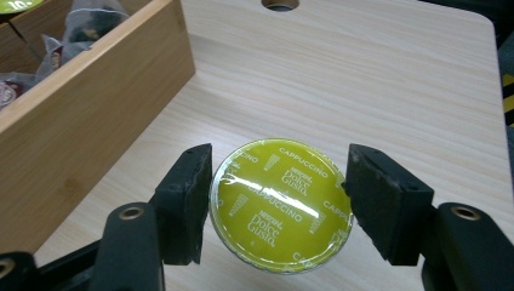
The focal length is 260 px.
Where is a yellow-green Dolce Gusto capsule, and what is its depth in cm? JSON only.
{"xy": [283, 216], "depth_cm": 8.2}
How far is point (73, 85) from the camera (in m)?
0.145
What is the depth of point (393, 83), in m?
0.253
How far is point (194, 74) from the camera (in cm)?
25.7
